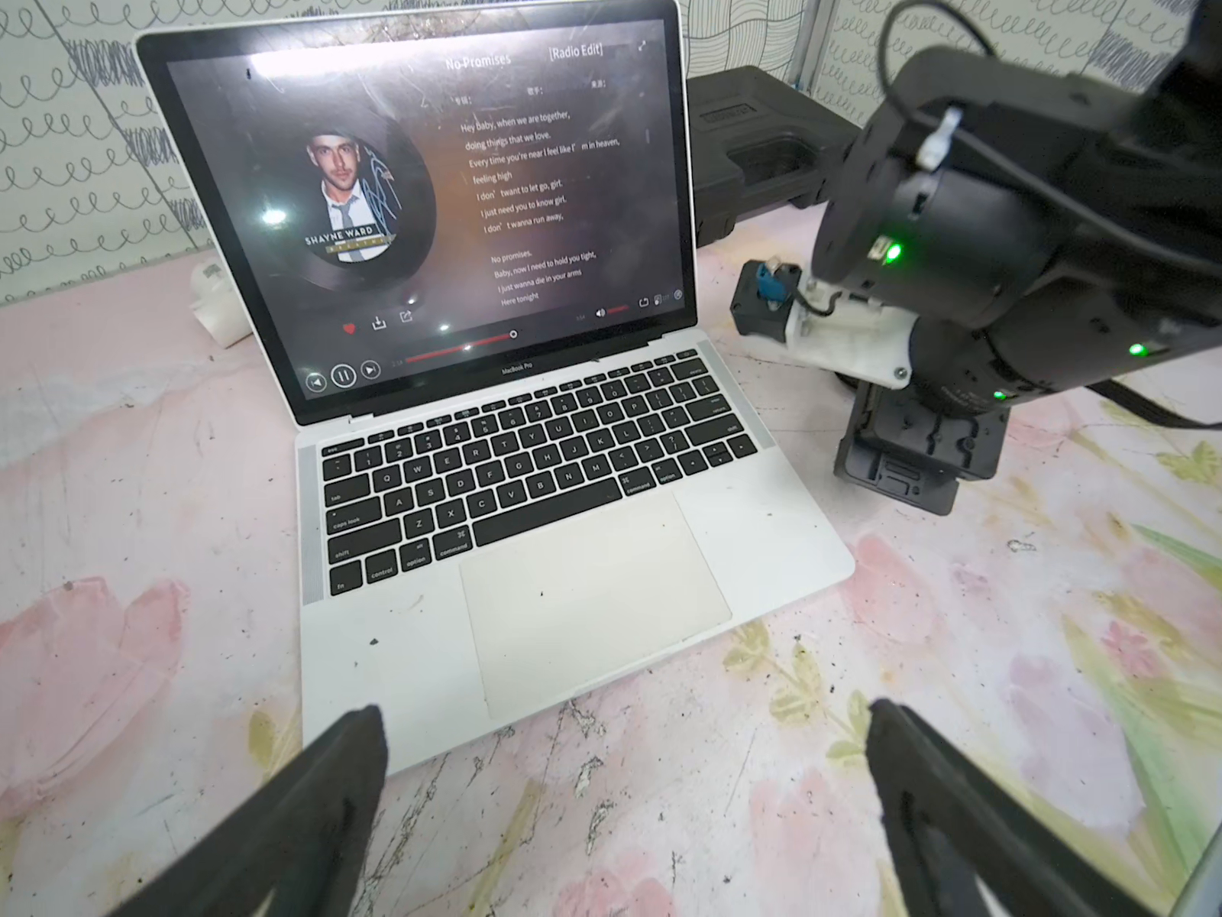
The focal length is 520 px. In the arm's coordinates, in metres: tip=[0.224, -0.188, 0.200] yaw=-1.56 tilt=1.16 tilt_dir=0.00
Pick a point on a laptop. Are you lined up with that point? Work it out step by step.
Laptop: pixel (556, 504)
Going straight down, the gripper lands at: (619, 834)
Offset right in the picture ≈ -0.039 m
Offset up in the picture ≈ 0.156 m
Picture right, in the arm's axes = (cos(yaw), sin(yaw)) = (cos(-1.56), sin(-1.56)) = (0.011, -1.000)
Picture up, in the arm's axes = (-sin(yaw), cos(yaw)) = (1.000, 0.011)
Move = offset right × picture right + offset up × picture up = -0.039 × (0.011, -1.000) + 0.156 × (1.000, 0.011) = (0.156, 0.041) m
Goal = tip + move = (0.224, -0.188) + (0.156, 0.041) = (0.380, -0.147) m
Length of the move = √(0.156² + 0.041²) = 0.161 m
Lined up (within 0.02 m)? 0.161 ≥ 0.02, so no
